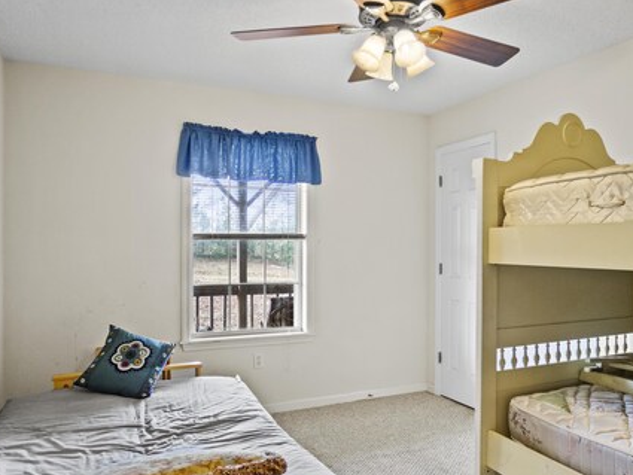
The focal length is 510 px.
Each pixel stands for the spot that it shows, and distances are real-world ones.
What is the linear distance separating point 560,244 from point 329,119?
8.69 ft

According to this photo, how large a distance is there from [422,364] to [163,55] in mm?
3111

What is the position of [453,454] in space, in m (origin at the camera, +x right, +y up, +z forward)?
(0.83, -1.32, 2.96)

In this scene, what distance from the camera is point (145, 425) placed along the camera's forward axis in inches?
97.1

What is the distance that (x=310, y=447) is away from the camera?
316 cm

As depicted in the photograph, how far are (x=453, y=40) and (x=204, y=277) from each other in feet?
8.06

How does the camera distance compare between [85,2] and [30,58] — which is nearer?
[85,2]

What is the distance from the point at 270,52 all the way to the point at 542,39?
1.57 meters

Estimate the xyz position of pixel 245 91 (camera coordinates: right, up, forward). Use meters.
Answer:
(-0.52, 1.07, 3.93)

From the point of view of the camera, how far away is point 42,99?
11.5 feet

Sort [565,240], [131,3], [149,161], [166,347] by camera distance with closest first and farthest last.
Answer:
[565,240] < [131,3] < [166,347] < [149,161]

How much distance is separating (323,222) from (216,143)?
1.00 metres

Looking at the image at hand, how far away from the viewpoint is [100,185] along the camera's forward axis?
359 centimetres

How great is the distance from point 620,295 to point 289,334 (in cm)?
237

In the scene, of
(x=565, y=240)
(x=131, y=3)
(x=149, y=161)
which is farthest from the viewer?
(x=149, y=161)

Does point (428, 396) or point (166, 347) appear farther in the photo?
point (428, 396)

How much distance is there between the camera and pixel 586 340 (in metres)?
2.35

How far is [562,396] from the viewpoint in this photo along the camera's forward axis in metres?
2.07

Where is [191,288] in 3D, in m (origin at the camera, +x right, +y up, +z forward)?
(-0.89, -0.37, 3.76)

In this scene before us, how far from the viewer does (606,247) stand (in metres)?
1.65

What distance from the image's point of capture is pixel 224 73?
11.6 ft

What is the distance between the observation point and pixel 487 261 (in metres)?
2.14

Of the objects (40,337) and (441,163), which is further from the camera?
(441,163)
